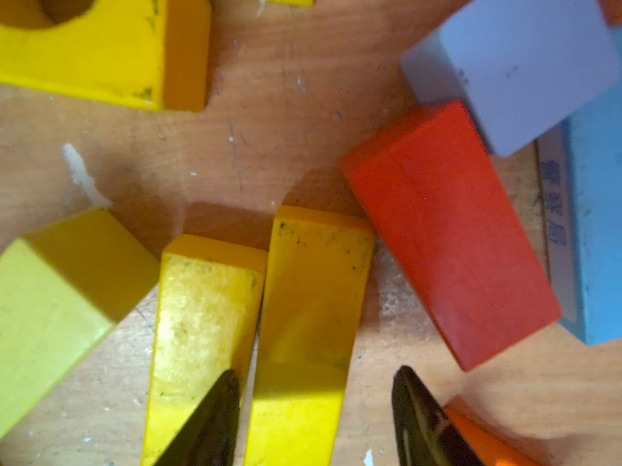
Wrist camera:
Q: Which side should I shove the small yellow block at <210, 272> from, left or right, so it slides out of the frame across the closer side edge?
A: right
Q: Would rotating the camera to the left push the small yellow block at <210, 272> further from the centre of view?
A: no
